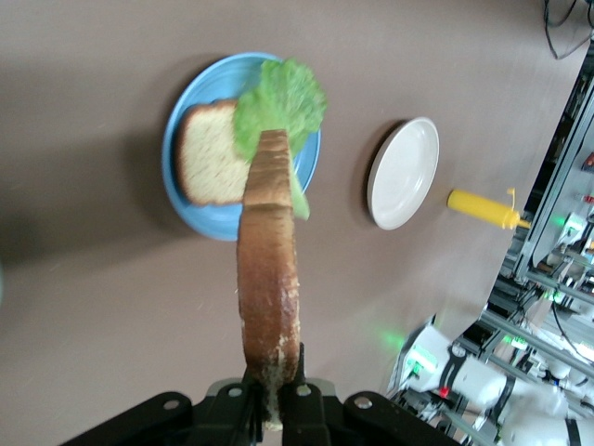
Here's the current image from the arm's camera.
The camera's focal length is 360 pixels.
Estimate the camera's range to point x=415, y=323. No need to be exact. Reply in plain English.
=> Its depth is about 106 cm.
Along the viewing direction, how far away is point x=437, y=302? No need to be exact. Reply in plain English.
=> Looks like 113 cm.
Could you tell me how far apart point x=437, y=302 and point x=554, y=32 really are? No need to be exact. Reply in plain English.
=> Roughly 81 cm in a straight line.
Estimate the real-world distance between point x=207, y=339 and point x=479, y=380. No need to be exact. Reply in plain English.
=> It comes to 86 cm.
Check whether point x=267, y=373 lies at a greater depth than point x=554, y=32.
=> no
how far apart point x=406, y=280 and point x=267, y=373
No need to be exact. Reply in plain English.
=> Roughly 82 cm.
